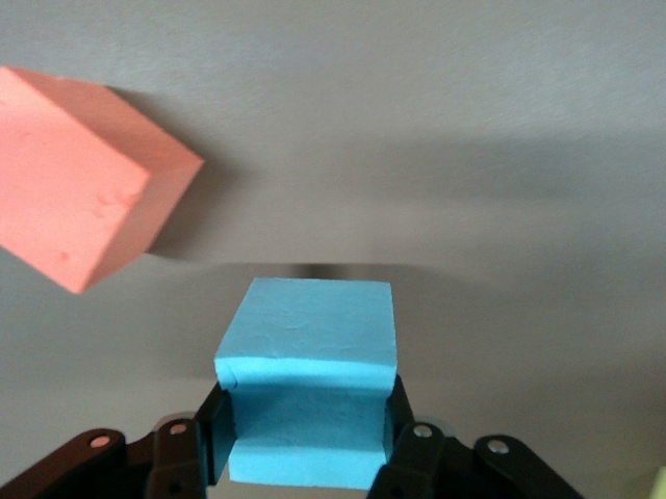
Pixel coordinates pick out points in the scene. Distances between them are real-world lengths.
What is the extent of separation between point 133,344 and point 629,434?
31.3cm

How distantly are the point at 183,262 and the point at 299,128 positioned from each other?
95mm

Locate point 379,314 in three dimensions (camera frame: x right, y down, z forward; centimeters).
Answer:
(1.6, 2.3, 15.3)

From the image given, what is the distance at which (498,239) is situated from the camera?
0.22 m

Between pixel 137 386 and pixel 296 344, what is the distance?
0.16 m

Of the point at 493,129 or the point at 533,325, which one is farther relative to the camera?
the point at 533,325

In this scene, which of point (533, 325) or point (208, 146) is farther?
point (533, 325)

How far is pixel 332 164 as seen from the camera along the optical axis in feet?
0.67

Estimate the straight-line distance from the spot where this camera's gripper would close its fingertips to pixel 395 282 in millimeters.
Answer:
87

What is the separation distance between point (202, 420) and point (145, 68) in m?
0.16

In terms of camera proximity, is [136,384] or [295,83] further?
[136,384]

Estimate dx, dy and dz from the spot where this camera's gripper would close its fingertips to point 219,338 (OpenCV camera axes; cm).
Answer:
(-5.8, -1.3, 6.9)

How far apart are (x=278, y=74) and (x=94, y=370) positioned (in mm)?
202

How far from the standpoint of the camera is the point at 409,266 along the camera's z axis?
0.22m

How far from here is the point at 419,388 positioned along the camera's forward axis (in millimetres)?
245

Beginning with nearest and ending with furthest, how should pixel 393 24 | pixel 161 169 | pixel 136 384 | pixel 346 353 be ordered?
pixel 346 353, pixel 161 169, pixel 393 24, pixel 136 384

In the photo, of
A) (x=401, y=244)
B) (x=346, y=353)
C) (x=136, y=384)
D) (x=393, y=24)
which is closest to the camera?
(x=346, y=353)

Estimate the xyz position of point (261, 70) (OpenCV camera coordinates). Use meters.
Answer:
(-0.035, -0.087, 0.190)

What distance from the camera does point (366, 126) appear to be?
7.80 inches

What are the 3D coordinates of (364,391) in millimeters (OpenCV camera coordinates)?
(9, 46, 133)

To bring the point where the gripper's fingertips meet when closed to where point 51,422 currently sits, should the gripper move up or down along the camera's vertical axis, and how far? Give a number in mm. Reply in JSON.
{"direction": "down", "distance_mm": 44}

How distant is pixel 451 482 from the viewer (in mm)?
104

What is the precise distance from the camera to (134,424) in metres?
0.25

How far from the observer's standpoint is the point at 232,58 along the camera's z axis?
0.618ft

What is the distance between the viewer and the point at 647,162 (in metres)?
0.20

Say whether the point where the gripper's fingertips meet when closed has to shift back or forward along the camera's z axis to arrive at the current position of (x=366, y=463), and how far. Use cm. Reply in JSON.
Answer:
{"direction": "back", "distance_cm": 2.0}

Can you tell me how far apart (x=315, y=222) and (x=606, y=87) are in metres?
0.16
